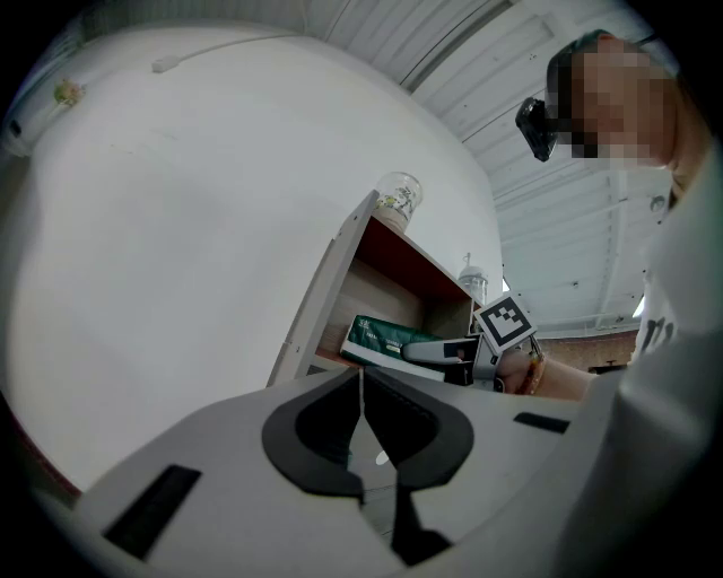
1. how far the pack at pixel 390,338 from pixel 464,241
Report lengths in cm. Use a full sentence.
The real-world distance between the pack at pixel 390,338 and pixel 464,241 is approximately 63.3 cm.
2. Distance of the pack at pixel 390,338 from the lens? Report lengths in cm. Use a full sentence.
Looking through the camera, the pack at pixel 390,338 is about 25.2 cm away.
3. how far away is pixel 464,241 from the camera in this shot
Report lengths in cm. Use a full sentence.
Pixel 464,241 has a depth from the camera of 65.5 cm.
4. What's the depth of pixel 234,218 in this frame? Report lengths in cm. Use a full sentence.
In camera coordinates, pixel 234,218 has a depth of 25.8 cm.
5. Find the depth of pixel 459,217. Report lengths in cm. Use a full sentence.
In camera coordinates, pixel 459,217 has a depth of 67.4 cm.
